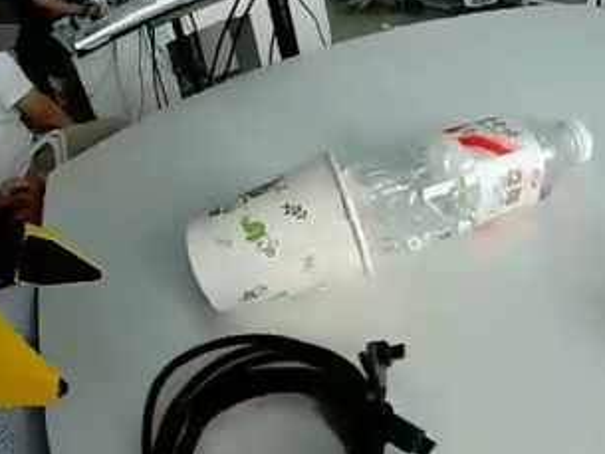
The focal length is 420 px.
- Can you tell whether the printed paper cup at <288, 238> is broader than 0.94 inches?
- yes
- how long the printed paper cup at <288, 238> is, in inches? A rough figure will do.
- 3 inches
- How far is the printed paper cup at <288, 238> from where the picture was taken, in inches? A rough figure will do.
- 7 inches
